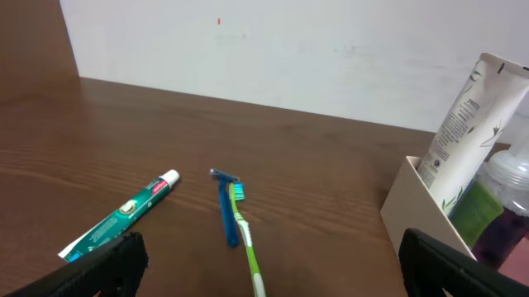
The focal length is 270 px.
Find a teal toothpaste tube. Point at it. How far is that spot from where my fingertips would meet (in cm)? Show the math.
Where the fingertips would meet: at (263, 243), depth ≈ 9.5 cm
Teal toothpaste tube: at (116, 223), depth ≈ 28.2 cm
Ahead = object depth - fingertip depth = 28.2 - 9.5 = 18.7 cm
Right of the fingertips ≈ -15.7 cm
Down from the fingertips ≈ 4.5 cm
Total distance = √(ahead² + right² + down²) = √(18.7² + (-15.7)² + 4.5²) = 24.8 cm
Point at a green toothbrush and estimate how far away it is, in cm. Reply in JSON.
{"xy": [235, 186], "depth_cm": 35.9}
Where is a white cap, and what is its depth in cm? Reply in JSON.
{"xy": [171, 176], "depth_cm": 34.6}
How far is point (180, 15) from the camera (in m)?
0.55
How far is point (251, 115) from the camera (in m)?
0.57
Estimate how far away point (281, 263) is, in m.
0.28
